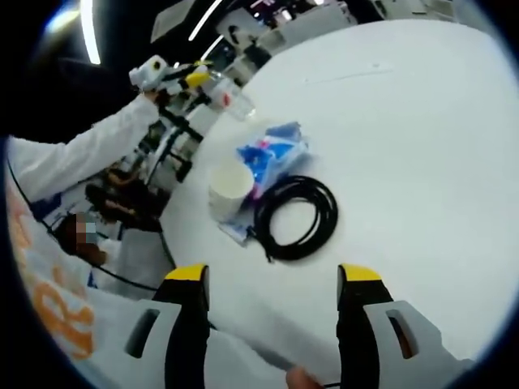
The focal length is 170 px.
Operator: Would the lens need a longer focus distance for the white paper cup than for the bottle at (225, 93)?
Robot: no
Operator: In a camera frame with z pointing forward, is the z-offset from the bottle at (225, 93) to the white paper cup positive or negative?
Robot: negative
